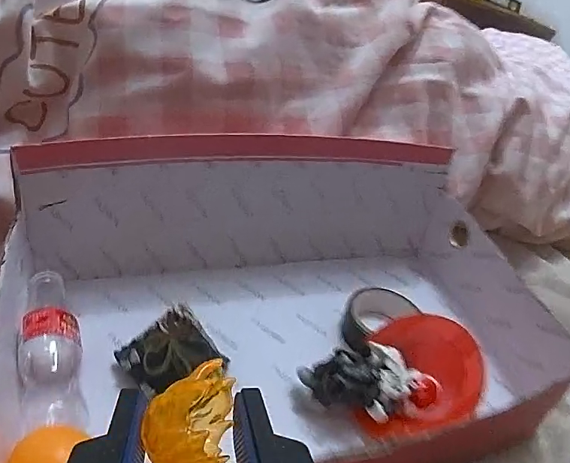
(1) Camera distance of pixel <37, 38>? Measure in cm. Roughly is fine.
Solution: 22
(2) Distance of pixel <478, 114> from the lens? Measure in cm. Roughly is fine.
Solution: 33
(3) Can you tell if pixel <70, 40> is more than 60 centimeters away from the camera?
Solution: no
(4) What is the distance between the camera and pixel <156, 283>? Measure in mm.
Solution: 260
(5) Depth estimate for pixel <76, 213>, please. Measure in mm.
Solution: 227
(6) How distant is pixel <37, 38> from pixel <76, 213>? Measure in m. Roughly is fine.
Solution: 0.11
